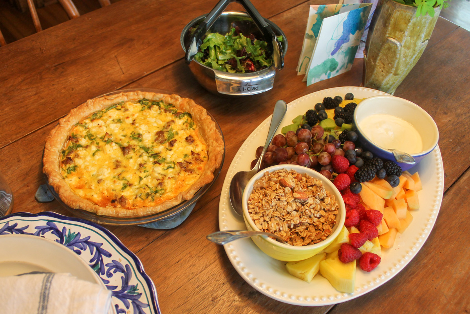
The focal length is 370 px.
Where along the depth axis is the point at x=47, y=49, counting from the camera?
74.6 centimetres
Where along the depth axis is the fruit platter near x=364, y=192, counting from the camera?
51.4 centimetres
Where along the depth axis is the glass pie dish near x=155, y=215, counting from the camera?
49.1 centimetres
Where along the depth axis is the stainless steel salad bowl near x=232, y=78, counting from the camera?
58.8 centimetres
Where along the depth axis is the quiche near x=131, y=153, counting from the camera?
57.7 centimetres
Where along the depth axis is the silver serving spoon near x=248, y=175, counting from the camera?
53.0 centimetres
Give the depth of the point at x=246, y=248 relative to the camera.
47.7 centimetres
